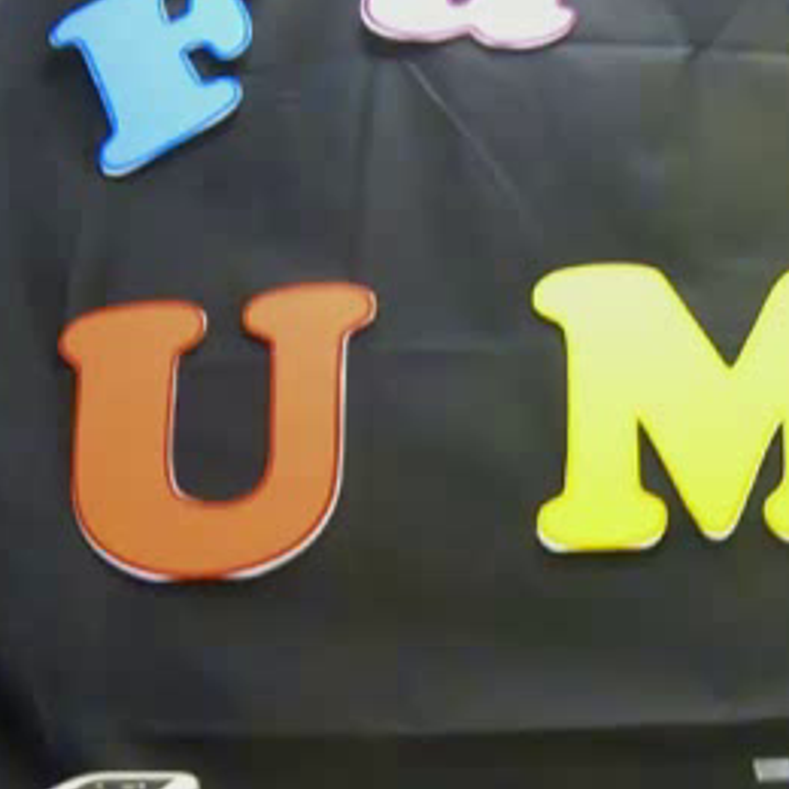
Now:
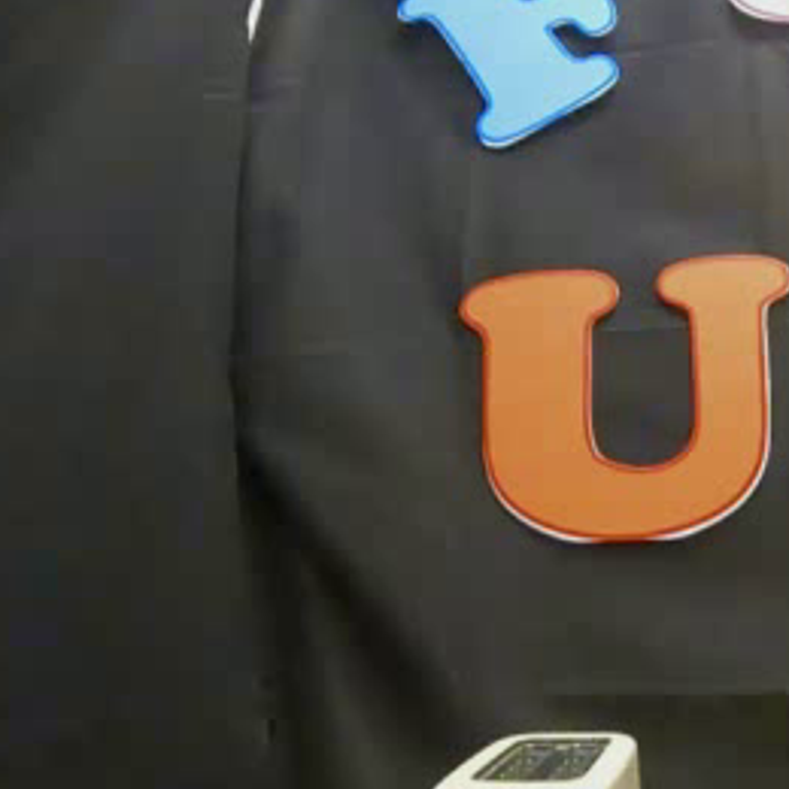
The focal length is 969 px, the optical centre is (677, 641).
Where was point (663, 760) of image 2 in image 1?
out of view
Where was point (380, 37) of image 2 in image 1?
[31, 63]
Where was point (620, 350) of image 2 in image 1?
[204, 383]
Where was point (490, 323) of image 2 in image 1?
[84, 356]
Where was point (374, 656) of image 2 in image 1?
out of view
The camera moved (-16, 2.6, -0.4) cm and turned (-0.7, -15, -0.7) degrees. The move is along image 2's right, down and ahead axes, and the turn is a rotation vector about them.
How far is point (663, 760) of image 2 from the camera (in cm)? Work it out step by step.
In image 1: out of view, so can't triangulate
Depth ≈ 87.4 cm
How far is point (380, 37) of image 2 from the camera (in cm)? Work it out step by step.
In image 1: (31, 63)
Lens distortion: too large to triangulate
Depth ≈ 85.3 cm
